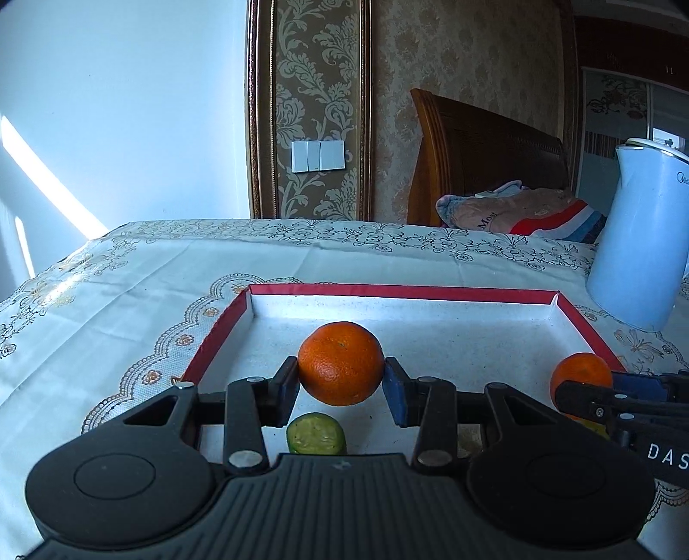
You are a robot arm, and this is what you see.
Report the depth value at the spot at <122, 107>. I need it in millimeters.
579 millimeters.
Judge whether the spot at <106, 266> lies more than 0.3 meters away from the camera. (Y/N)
Y.
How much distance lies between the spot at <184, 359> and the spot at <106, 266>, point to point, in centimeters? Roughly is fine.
30 centimeters.
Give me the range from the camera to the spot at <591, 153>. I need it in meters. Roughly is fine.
2.39 meters.
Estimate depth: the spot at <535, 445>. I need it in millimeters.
57 millimeters.
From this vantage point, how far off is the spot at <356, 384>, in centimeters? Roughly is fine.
13 centimeters.
